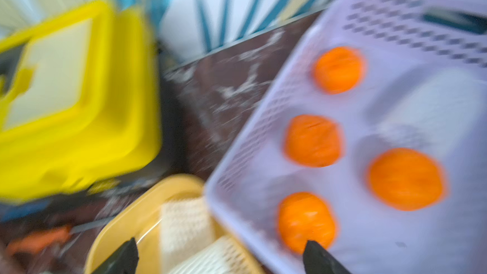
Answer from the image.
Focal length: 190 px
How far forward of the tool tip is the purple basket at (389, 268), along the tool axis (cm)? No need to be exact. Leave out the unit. 6
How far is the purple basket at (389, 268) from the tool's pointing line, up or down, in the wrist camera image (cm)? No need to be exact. 11 down
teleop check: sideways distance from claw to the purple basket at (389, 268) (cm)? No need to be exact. 18 right
